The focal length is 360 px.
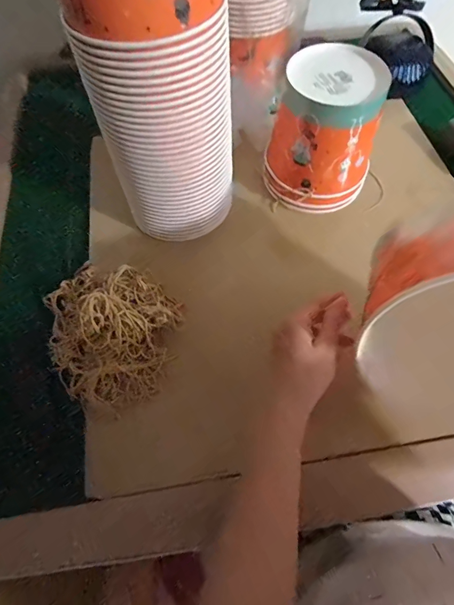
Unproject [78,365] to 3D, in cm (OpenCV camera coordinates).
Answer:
(-17.7, 7.6, 43.0)

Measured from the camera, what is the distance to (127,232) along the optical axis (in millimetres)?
537

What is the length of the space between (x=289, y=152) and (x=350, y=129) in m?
0.087

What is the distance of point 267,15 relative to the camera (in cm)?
55.7

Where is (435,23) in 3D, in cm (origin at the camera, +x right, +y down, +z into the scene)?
(73.2, -98.1, 126.6)

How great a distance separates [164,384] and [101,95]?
336 mm

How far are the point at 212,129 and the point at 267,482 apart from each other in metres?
0.425

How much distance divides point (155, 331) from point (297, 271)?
0.231m

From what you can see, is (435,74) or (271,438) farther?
(435,74)

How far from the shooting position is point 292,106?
45.1 cm

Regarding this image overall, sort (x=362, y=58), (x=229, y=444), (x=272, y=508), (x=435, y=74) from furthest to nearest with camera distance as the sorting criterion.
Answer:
(x=435, y=74) > (x=362, y=58) > (x=229, y=444) > (x=272, y=508)

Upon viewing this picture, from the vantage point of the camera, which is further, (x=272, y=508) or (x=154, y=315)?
(x=154, y=315)

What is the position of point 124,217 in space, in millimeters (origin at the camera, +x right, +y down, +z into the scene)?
(-156, -129, 550)

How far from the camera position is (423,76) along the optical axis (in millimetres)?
682

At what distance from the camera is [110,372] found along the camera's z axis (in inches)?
16.70

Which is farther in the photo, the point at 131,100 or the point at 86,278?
the point at 86,278

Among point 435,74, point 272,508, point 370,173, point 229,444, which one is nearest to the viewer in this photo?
point 272,508

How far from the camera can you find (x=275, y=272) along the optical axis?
546 mm

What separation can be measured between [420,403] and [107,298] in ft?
1.315

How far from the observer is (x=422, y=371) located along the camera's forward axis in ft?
1.463

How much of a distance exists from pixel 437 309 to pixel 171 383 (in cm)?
34.7

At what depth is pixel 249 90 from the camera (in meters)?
0.633

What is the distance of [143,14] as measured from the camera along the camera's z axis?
0.293m
